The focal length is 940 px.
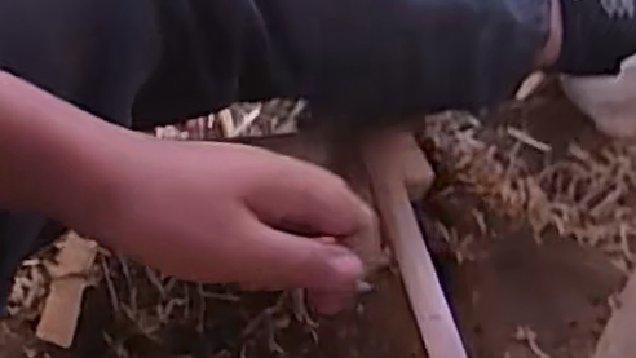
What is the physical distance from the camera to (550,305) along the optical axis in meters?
0.70

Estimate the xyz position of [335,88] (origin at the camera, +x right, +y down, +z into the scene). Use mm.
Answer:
(10, -58, 610)

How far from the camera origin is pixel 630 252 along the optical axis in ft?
2.38

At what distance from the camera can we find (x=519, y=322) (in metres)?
0.69

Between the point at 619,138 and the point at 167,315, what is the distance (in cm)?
38.4

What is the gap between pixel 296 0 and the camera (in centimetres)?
54.5

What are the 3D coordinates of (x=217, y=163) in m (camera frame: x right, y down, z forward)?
(-0.043, -0.007, 0.396)

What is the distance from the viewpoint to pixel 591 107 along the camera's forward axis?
0.75 metres

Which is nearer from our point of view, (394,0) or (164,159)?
(164,159)

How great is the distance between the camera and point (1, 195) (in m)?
0.37

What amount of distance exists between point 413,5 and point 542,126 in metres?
0.24

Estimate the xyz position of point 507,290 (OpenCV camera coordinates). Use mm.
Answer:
(134, 79, 706)

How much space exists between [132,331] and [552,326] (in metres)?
0.29

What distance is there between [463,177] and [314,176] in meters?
0.34

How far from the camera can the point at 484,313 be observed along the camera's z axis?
69.4 centimetres

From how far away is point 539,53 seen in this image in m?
0.67

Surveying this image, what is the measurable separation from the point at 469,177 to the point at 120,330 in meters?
0.29

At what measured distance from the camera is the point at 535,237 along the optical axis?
2.385 feet

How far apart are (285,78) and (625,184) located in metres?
0.31
